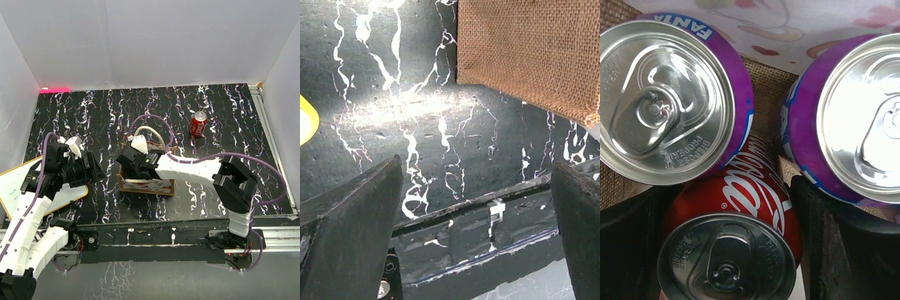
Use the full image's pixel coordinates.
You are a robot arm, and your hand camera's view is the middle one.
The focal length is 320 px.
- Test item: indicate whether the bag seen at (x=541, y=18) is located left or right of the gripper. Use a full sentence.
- The bag seen at (x=541, y=18) is positioned to the gripper's right.
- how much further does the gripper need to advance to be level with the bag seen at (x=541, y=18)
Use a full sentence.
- Measured along the approach axis, the fingertips are short of the bag seen at (x=541, y=18) by 0.100 m.
